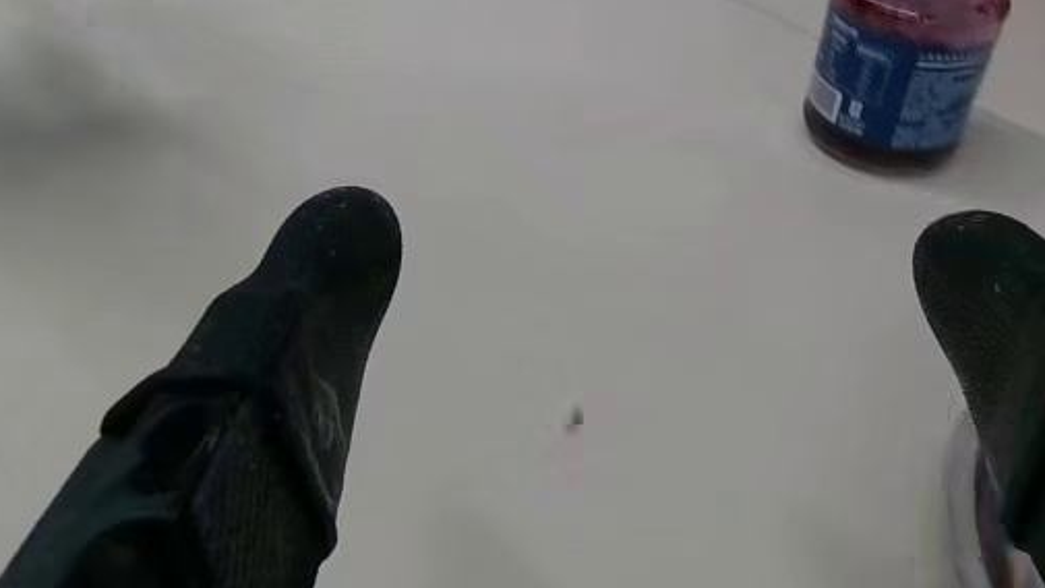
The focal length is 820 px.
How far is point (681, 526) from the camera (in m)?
0.183
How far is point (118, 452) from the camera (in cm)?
6.1
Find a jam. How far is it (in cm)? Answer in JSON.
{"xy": [911, 30], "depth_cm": 25.9}
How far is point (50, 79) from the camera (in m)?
0.322
